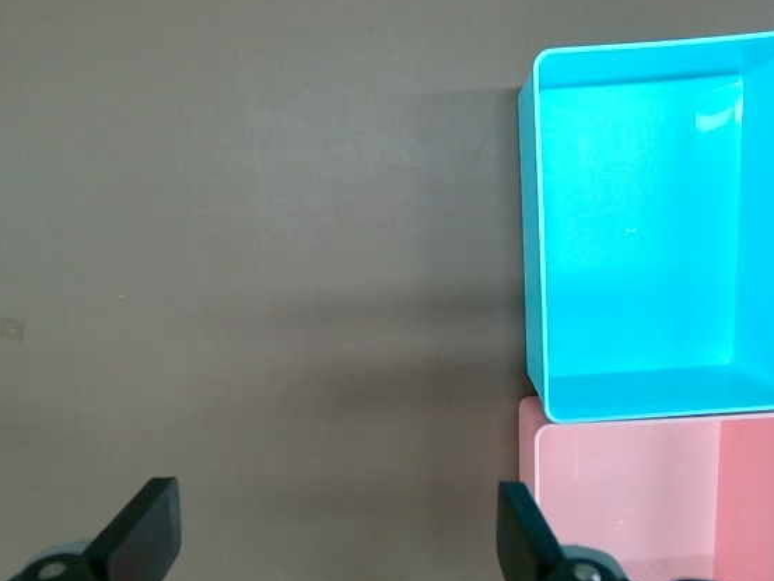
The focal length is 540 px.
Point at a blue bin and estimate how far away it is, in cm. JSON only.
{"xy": [673, 154], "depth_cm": 54.1}
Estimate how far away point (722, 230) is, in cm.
55.3
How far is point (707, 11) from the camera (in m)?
0.523
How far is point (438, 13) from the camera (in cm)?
52.7
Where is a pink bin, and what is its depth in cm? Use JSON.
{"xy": [689, 497], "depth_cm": 60.0}
